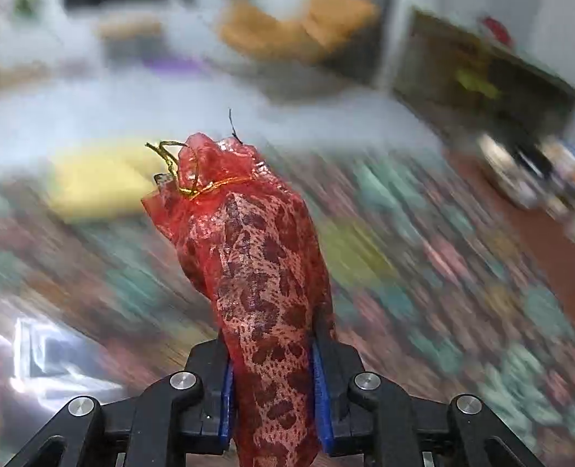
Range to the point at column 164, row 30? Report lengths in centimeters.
Approximately 215.3 cm
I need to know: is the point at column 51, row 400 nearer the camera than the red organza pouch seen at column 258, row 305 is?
No
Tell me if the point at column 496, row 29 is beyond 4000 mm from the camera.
No
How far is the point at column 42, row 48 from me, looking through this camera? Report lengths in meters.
Approximately 1.864 m
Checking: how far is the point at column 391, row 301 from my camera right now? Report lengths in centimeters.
Approximately 35.6 cm
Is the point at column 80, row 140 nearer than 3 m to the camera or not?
Yes
